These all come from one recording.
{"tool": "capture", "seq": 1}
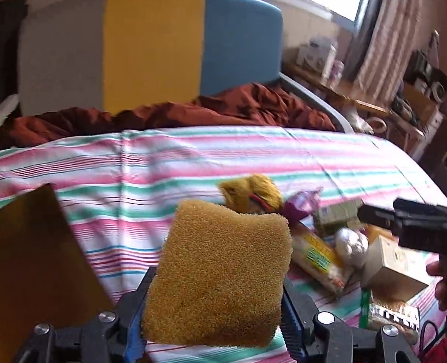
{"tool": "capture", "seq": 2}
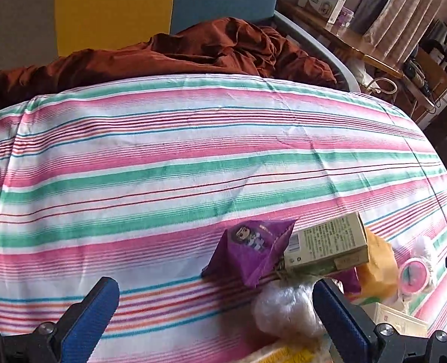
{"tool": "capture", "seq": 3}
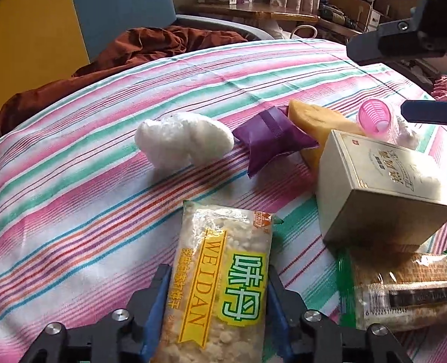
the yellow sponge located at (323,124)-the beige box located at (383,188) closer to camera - the beige box
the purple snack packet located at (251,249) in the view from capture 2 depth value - 14 centimeters
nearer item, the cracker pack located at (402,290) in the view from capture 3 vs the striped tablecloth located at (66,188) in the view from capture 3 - the cracker pack
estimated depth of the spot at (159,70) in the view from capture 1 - 79 centimeters
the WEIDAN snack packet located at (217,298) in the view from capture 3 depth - 9 centimeters
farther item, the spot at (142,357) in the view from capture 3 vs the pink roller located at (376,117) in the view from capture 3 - the pink roller located at (376,117) in the view from capture 3
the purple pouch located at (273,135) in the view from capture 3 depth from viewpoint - 16 centimeters
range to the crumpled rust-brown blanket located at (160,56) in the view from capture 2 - 30 centimeters
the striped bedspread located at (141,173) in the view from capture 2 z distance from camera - 20 centimeters
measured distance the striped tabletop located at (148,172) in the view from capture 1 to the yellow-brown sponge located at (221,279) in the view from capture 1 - 27 centimeters
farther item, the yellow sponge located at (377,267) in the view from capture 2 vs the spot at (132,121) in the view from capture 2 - the spot at (132,121) in the view from capture 2
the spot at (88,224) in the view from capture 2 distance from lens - 16 centimeters
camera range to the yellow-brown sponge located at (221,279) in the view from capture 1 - 9 centimeters
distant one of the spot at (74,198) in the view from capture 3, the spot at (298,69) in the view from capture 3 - the spot at (298,69) in the view from capture 3
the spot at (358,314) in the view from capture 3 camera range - 9 centimeters
